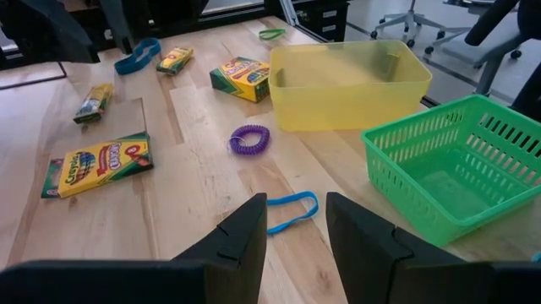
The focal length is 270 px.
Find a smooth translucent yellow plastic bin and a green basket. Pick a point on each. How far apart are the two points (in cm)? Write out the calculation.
Smooth translucent yellow plastic bin: pixel (347, 94), depth ~ 30.9 cm
Green basket: pixel (453, 160), depth ~ 30.1 cm
Difference across the image ~ 13.8 cm
Depth difference = 30.9 - 30.1 = 0.8 cm
Straight-line distance = sqrt(difference across the image**2 + depth difference**2) = sqrt(13.8**2 + 0.8**2) = 13.8 cm
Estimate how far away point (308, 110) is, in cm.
32.7
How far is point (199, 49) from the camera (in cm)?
59.3
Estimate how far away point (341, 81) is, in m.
0.427
